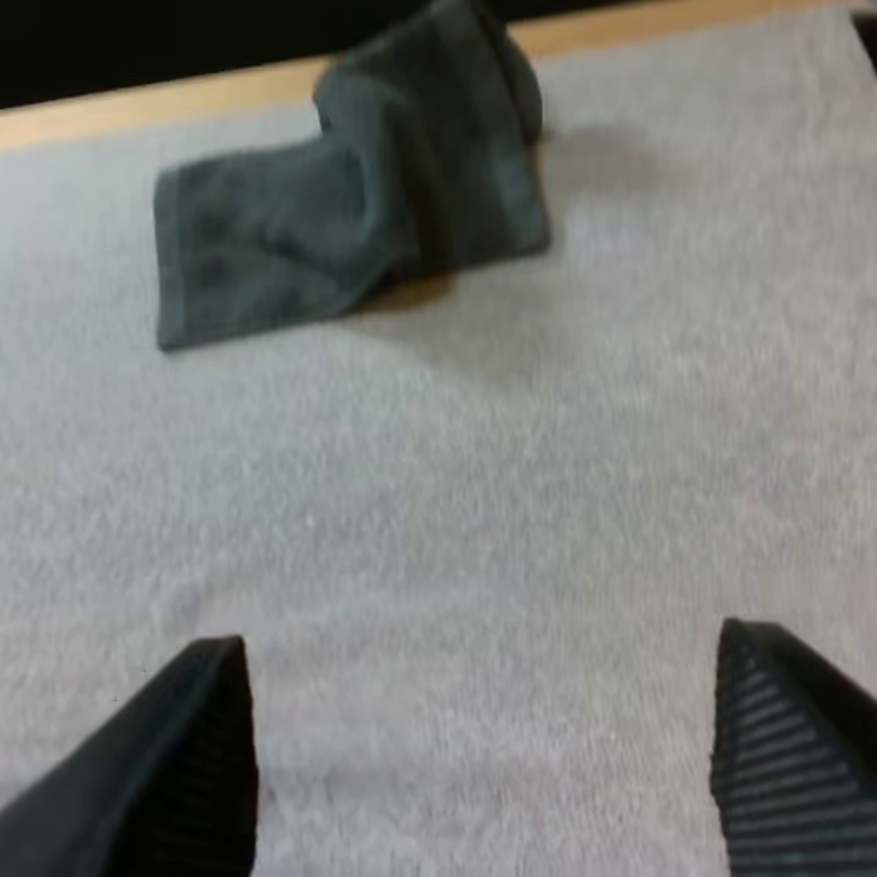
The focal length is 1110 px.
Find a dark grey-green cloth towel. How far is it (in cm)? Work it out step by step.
Location: (415, 183)
Edge pixels: (157, 232), (541, 108)
Size in pixels = √((541 - 157)² + (232 - 108)²) = 404 px
Physical size ≈ 21.5 cm
Distance from the camera = focal length · physical size / size in pixels = 1110 · 21.5 / 404 = 59.1 cm
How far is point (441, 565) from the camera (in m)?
0.43
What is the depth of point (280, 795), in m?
0.37
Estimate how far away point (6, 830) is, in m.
0.08
